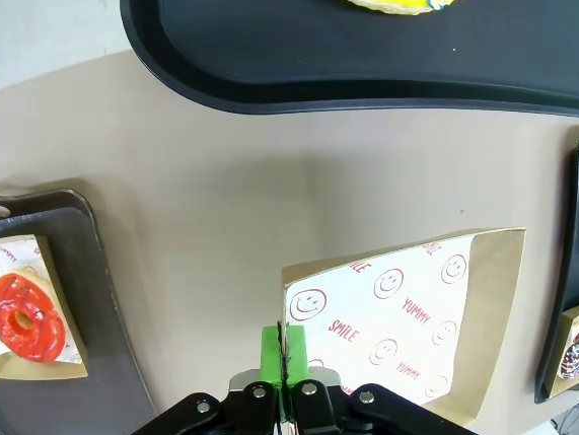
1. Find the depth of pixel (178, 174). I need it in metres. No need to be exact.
0.30 metres or so.
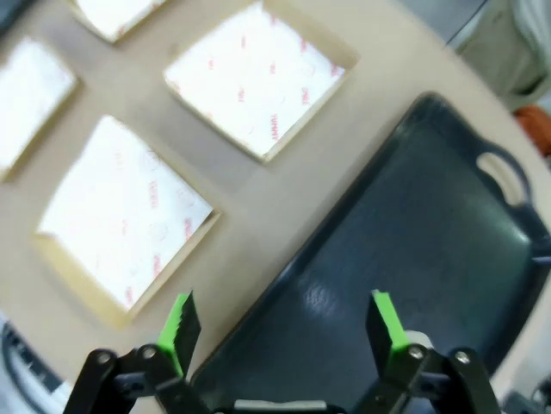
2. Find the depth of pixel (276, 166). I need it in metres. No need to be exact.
0.28 metres or so.
